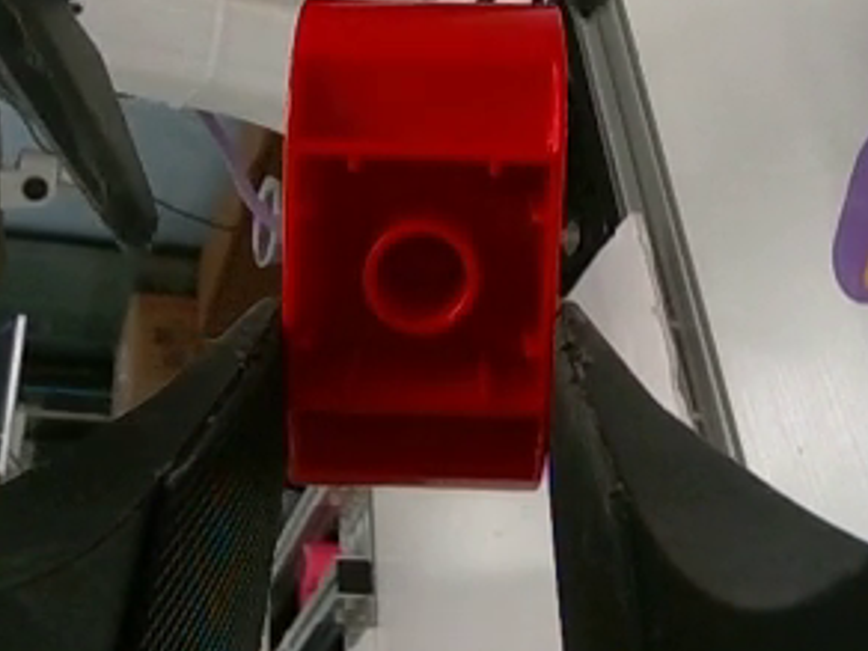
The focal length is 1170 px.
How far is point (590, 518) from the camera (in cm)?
9.3
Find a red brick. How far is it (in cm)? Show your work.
Position in the image: (423, 239)
Edges: (421, 484), (428, 3)
Span in pixels = √((428 - 421)² + (484 - 3)²) = 481 px
True span ≈ 5.7 cm
Depth = focal length · true span / span in pixels = 1170 · 5.7 / 481 = 13.9 cm
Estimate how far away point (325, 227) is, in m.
0.134
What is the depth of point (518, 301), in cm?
13.6
